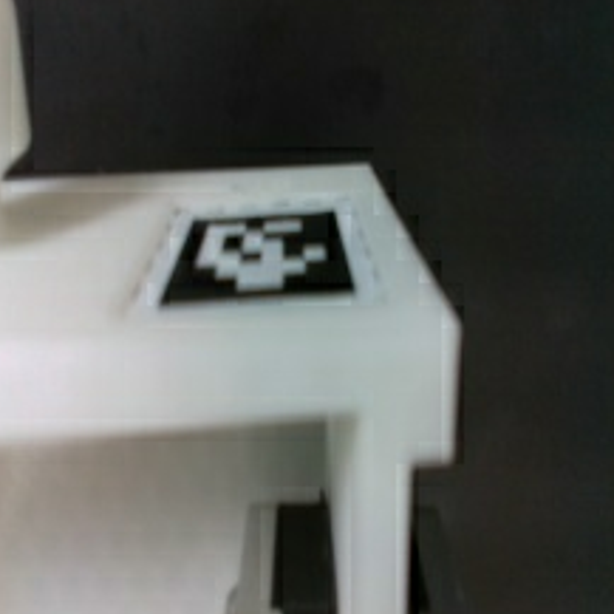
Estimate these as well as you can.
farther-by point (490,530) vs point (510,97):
3.0 cm.
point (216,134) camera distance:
12.2 cm.
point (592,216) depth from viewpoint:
13.0 cm.
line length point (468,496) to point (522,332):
3.5 cm.
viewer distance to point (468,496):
14.9 cm.
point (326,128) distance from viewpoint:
12.3 cm.
